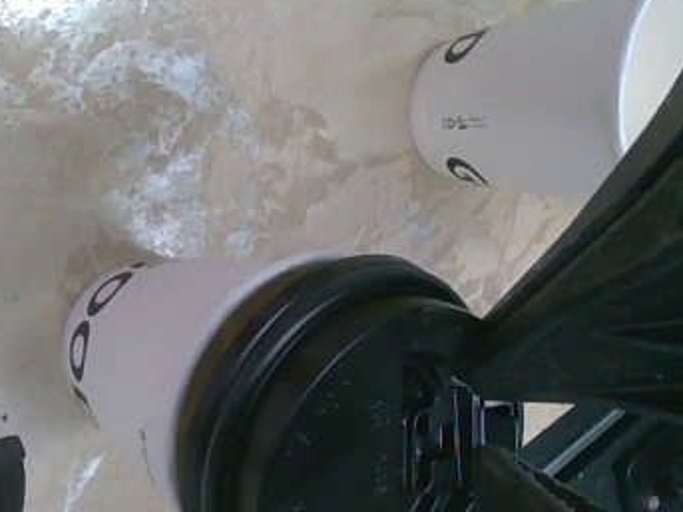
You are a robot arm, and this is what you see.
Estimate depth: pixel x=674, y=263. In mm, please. Depth: 131 mm.
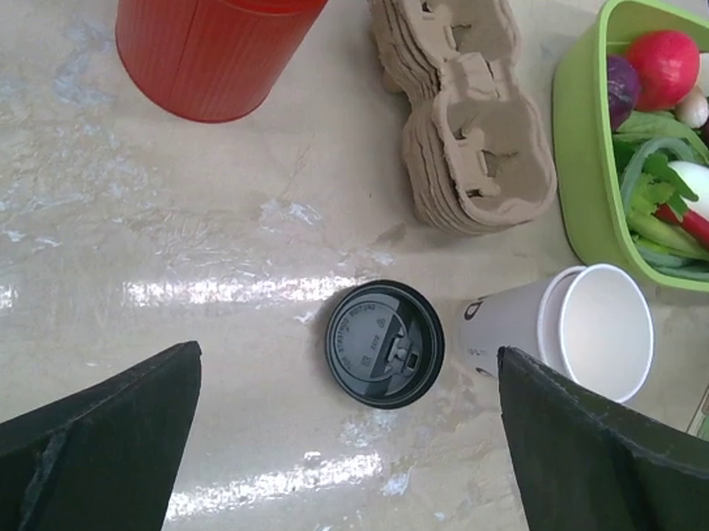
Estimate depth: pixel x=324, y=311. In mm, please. Depth: 370 mm.
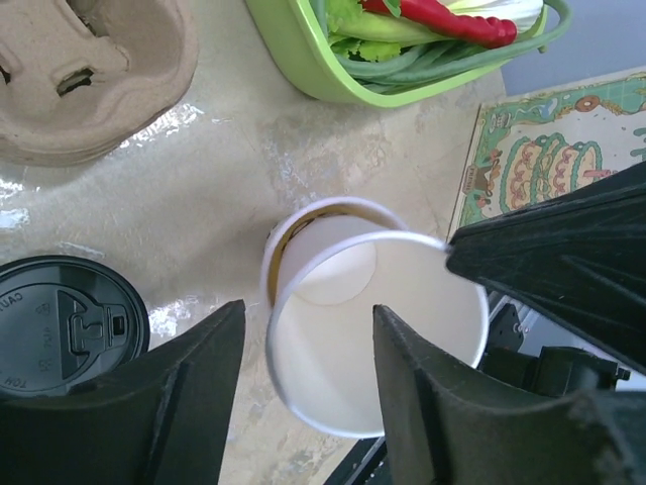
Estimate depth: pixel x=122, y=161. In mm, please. Depth: 239 mm.
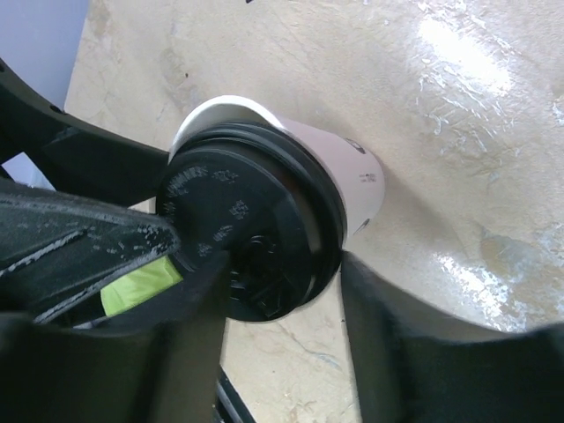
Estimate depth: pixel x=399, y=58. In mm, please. Depth: 207 mm.
